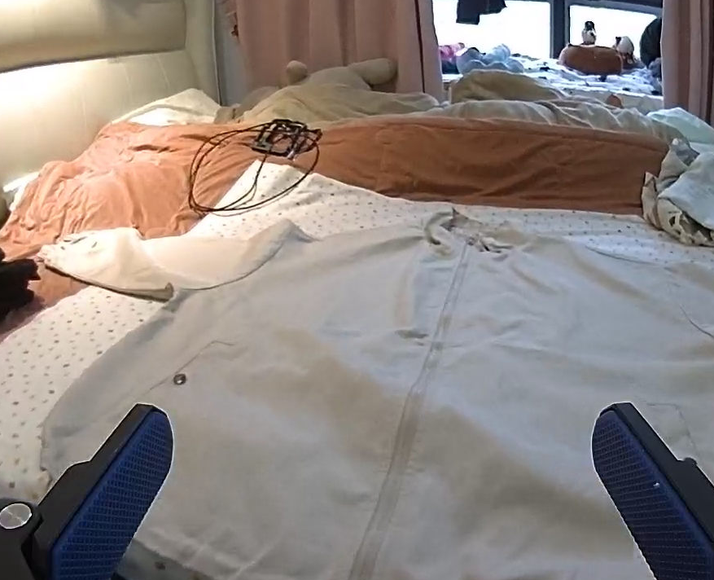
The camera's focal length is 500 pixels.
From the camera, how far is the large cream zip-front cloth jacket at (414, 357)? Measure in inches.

The depth is 19.8 inches.

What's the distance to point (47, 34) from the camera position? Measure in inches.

43.3 inches or so.

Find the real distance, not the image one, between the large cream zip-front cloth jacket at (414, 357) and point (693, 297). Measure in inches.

16.1 inches

